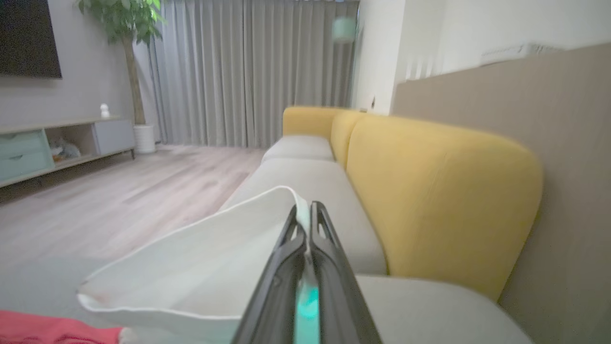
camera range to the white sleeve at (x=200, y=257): 0.11 m.
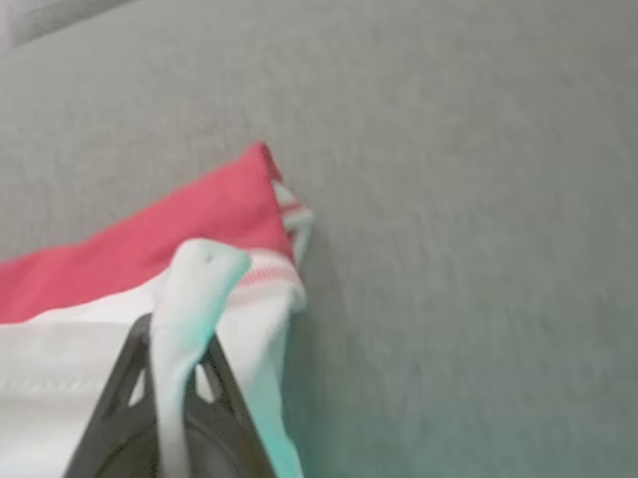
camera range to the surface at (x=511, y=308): 0.17 m.
